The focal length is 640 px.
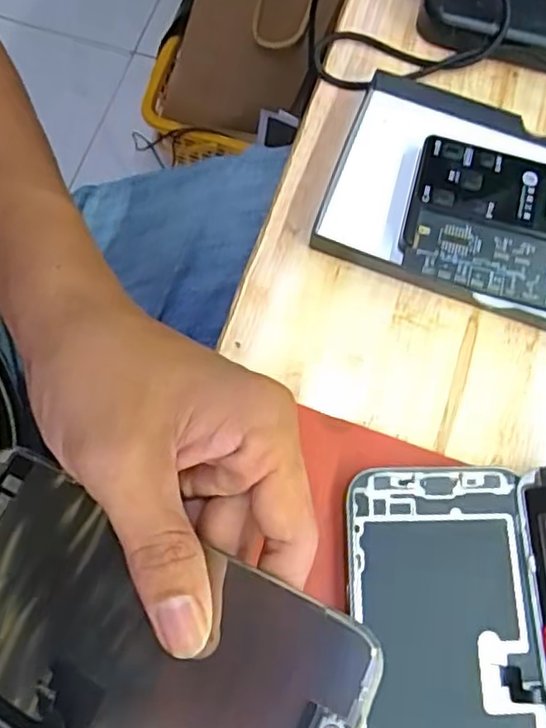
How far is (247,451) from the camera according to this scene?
0.672ft

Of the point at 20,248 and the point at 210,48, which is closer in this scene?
the point at 20,248

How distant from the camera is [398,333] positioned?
0.29 meters

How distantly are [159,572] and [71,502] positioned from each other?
0.647ft

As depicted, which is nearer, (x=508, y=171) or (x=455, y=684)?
(x=455, y=684)

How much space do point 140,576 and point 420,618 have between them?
0.12m

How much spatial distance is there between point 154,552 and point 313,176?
204 mm

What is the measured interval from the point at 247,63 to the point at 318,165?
62.1 cm

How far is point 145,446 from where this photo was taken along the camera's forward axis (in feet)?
0.64

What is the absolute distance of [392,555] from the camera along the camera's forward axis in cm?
25.6

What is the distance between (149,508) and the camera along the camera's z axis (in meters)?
0.19

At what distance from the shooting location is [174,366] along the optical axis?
0.21 meters

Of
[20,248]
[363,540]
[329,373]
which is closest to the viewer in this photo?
[20,248]

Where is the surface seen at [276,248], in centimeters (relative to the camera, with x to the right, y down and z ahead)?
(0.2, -5.7, 30.7)

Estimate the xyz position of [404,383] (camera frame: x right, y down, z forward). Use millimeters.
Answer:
(60, 8, 286)

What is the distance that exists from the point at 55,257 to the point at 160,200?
0.763 ft

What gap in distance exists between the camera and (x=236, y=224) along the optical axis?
42.6 cm

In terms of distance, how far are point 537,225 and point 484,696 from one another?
20.4cm

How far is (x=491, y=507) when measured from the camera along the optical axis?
10.18 inches

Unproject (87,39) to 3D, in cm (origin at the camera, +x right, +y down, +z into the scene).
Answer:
(-36.7, -64.9, 126.7)

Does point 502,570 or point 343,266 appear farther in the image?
point 343,266

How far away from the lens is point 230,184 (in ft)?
1.42

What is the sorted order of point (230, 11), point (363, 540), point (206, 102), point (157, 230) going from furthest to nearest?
point (206, 102)
point (230, 11)
point (157, 230)
point (363, 540)
